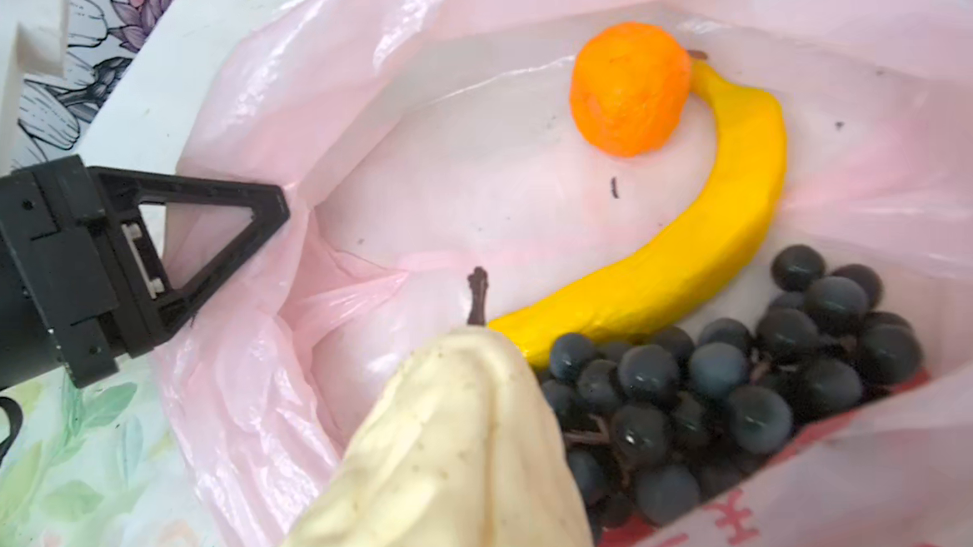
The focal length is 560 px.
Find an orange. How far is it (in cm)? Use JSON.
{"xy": [635, 69], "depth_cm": 22.9}
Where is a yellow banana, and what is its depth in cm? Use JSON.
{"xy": [624, 301], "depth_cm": 21.9}
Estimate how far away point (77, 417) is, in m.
0.351
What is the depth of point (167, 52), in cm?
44.7
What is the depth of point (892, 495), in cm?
14.3
